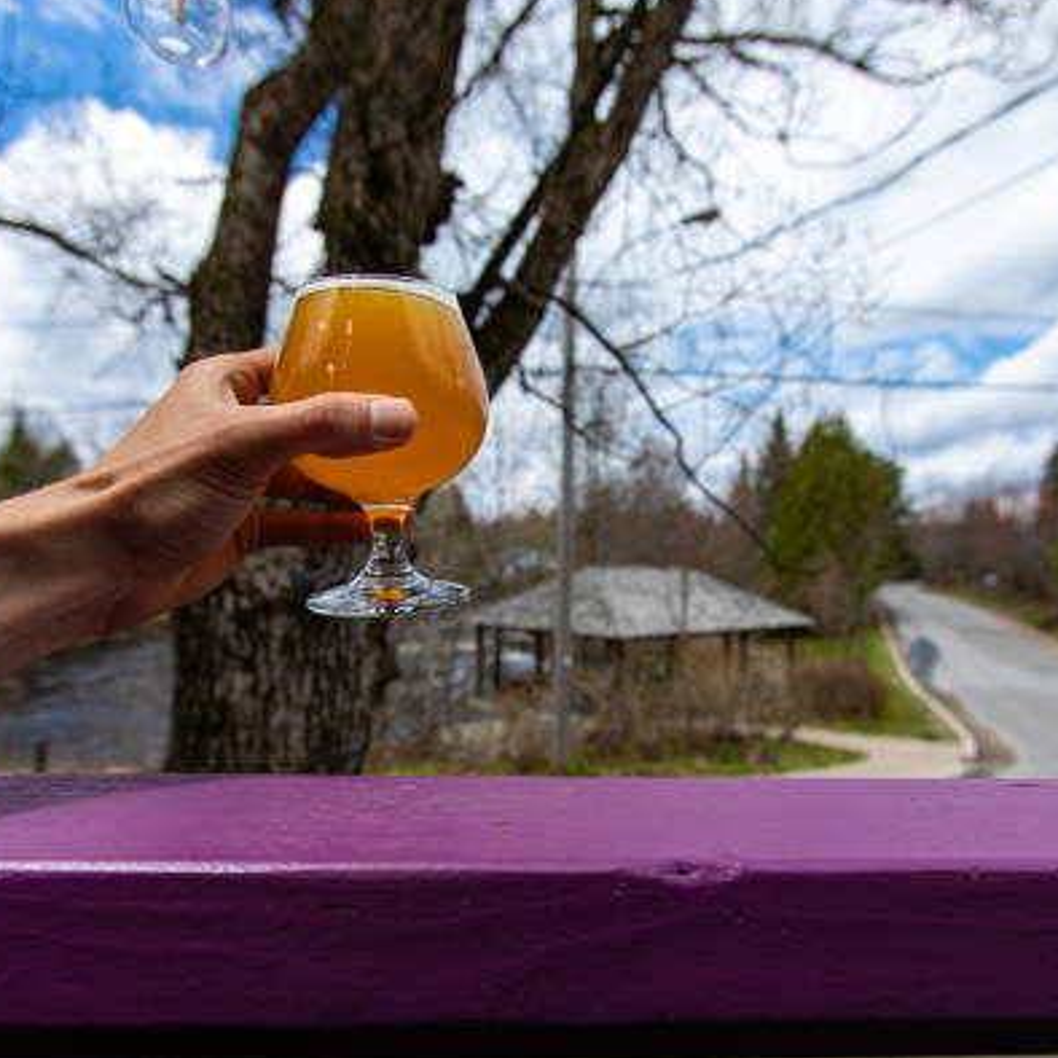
Between the two, the glass foot and the beer glass at 401,366, which is the larger?
the beer glass
distance camera the beer glass at 401,366
about 39.6 cm
For a two-finger grasp, how wide is the beer glass at 401,366?
about 8.9 cm
